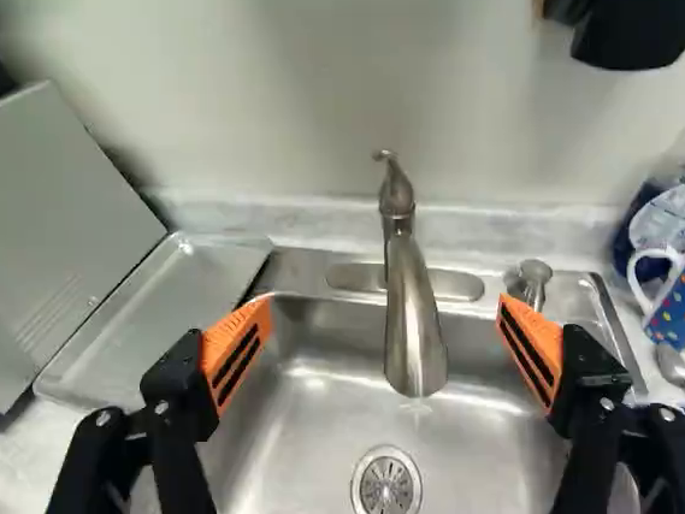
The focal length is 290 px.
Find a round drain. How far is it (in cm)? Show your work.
Pixel: (388, 483)
Endpoints: (352, 479), (420, 479)
Size in pixels = 420 − 352 = 68 px
Real size ≈ 11.3 cm
Depth = focal length × real size / size in pixels = 290 × 11.3 / 68 = 48.2 cm
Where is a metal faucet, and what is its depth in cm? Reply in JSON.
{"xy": [412, 317], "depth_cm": 21.6}
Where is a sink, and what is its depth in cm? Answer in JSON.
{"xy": [317, 417], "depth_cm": 53.3}
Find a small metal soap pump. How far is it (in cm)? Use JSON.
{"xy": [535, 282], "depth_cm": 40.5}
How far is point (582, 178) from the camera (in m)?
0.413
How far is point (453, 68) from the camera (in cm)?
34.3
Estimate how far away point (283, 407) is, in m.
0.544
